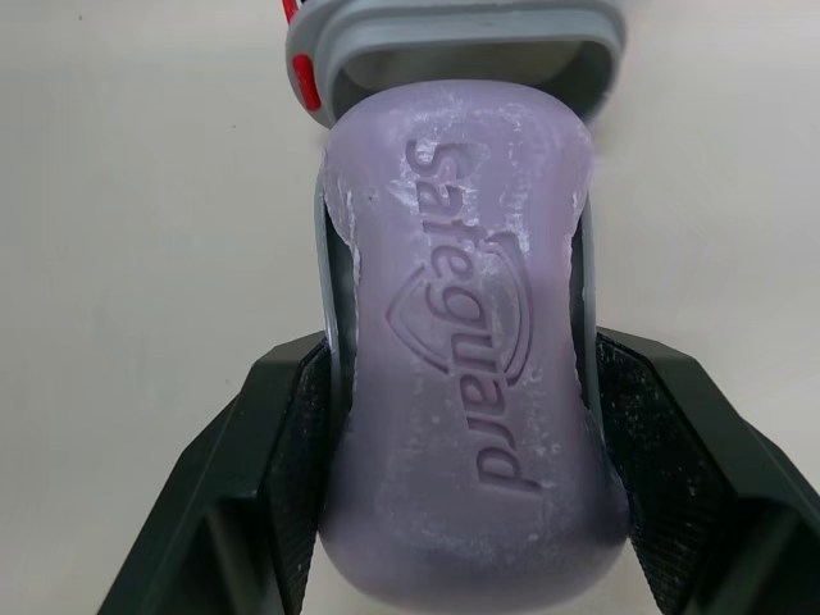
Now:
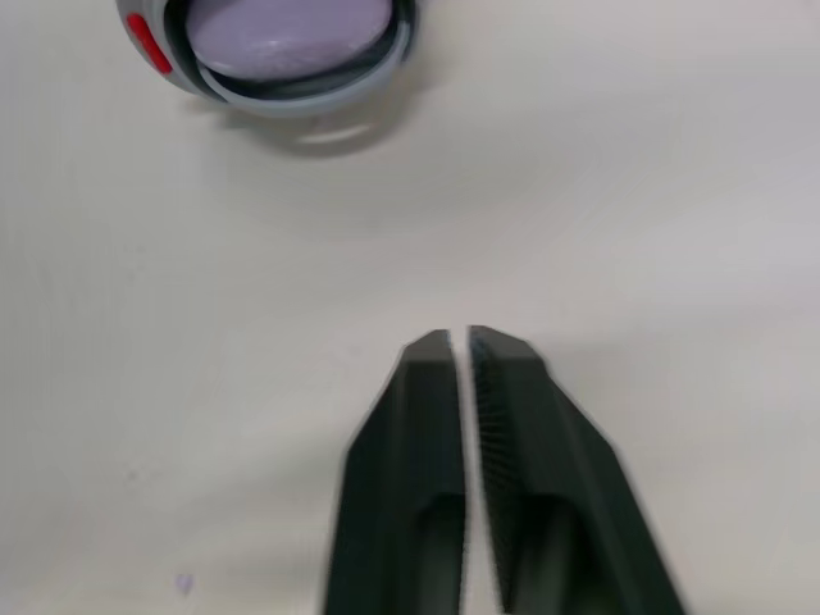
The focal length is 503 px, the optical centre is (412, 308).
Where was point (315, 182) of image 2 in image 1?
hidden
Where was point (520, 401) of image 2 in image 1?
on the gripper
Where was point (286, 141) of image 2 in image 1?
hidden
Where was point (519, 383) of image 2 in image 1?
on the gripper
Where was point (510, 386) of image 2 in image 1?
on the gripper
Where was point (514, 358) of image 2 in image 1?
on the gripper
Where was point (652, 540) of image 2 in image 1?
on the gripper
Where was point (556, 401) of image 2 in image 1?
on the gripper
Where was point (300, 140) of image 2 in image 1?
hidden
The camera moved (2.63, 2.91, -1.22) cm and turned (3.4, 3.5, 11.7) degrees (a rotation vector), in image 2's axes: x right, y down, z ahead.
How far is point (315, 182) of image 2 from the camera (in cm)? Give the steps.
Match in image 1: hidden, so can't triangulate
Estimated depth ≈ 14.3 cm
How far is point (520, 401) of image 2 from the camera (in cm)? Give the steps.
Match in image 1: it moves with the camera, so can't triangulate
Estimated depth ≈ 7.0 cm
